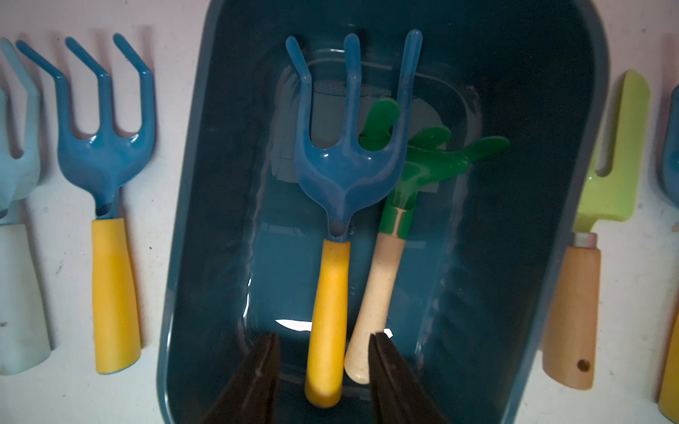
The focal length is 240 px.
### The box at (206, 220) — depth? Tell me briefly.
The box at (206, 220) sits about 12.8 cm away.

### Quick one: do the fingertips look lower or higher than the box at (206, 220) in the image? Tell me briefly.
In the image, the fingertips appear lower than the box at (206, 220).

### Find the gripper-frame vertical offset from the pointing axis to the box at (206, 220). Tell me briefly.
The box at (206, 220) is 2.7 cm up.

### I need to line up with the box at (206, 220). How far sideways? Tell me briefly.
6.7 cm to the left, more or less.

